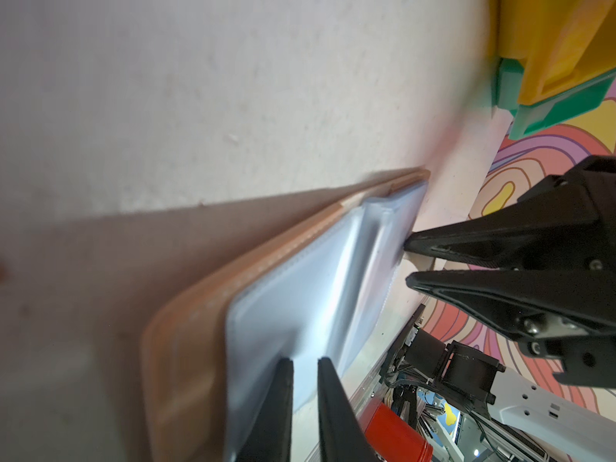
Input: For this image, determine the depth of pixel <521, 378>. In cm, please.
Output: About 37.0 cm
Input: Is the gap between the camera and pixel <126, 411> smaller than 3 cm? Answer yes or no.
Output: No
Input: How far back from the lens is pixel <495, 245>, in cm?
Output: About 15.2 cm
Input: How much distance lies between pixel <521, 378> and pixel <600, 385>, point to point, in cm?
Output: About 32.7 cm
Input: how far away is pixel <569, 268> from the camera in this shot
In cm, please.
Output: About 13.2 cm
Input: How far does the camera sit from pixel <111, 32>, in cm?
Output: About 2.8 cm
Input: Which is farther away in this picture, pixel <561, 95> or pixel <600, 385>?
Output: Pixel <561, 95>
